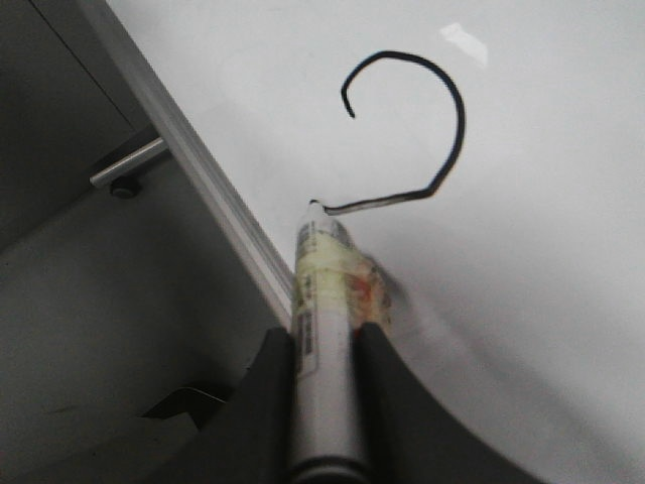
How far away does the hook at column 459, row 112 sit from the point where this was shot?
(1) 8.0 cm (2) 14.7 cm (3) 4.4 cm (4) 26.7 cm
-> 2
Taking 250 cm as the threshold, is the metal handle at column 126, row 166 beyond it from the camera?
(1) No (2) Yes
-> 1
What is the Euclidean distance between the hook at column 459, row 112 and the metal handle at column 126, row 166?
(1) 63.6 cm (2) 131.1 cm (3) 30.8 cm
-> 2
Does the gap between the lens and the edge strip at column 203, row 171 exceed 30 cm?
(1) Yes (2) No
-> 2
Give the depth of the surface at column 271, row 214 relative to the camera.
(1) 20.9 cm (2) 13.2 cm
-> 1
Compared with the surface at column 467, row 459, is the surface at column 433, row 313 closer to the camera?
(1) Yes (2) No
-> 2
is the surface at column 218, row 266 behind the surface at column 118, row 20 depth-wise
(1) No (2) Yes
-> 2
